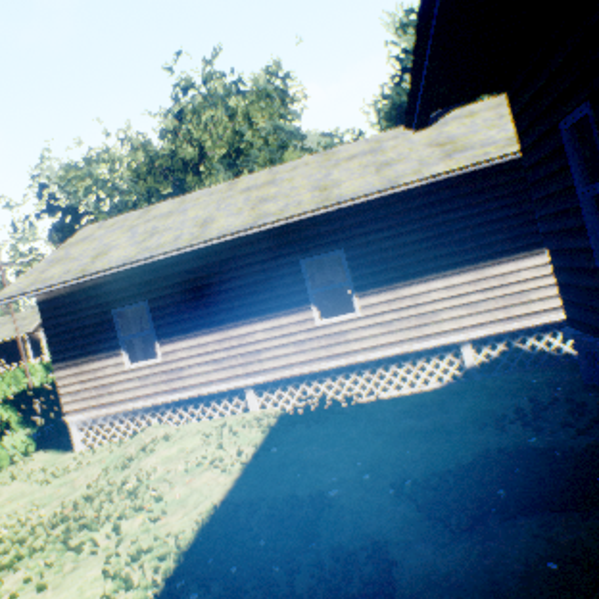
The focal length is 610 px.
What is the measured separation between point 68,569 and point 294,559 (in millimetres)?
2532

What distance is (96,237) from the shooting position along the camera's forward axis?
1812 cm

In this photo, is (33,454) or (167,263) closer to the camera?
(167,263)

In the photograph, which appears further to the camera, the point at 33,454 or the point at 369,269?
the point at 33,454

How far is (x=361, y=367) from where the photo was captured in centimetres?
1467

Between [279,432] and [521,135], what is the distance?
5607 millimetres

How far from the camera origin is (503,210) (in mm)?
13945

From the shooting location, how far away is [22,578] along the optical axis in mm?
6162

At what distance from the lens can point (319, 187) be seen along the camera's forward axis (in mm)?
14929

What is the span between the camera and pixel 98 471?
438 inches

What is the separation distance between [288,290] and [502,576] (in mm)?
10455

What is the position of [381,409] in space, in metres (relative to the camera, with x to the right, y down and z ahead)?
(1.23, 1.76, 10.16)

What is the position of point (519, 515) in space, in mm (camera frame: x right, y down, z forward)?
(1761, 1782, 5477)

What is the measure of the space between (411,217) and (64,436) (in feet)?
42.6

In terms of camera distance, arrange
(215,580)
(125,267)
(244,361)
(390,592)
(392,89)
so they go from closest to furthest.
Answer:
(390,592) → (215,580) → (125,267) → (244,361) → (392,89)

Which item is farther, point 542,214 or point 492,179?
point 492,179

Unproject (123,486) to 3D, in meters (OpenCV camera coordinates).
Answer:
(-2.71, 2.88, 9.15)

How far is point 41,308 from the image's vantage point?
1558 centimetres

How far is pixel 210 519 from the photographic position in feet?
22.0

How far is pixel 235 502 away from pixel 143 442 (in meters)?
5.28

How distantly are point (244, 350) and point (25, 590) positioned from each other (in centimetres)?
933

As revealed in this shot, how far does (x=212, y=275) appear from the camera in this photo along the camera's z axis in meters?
14.9

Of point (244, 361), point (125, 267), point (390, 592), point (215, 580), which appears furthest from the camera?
point (244, 361)
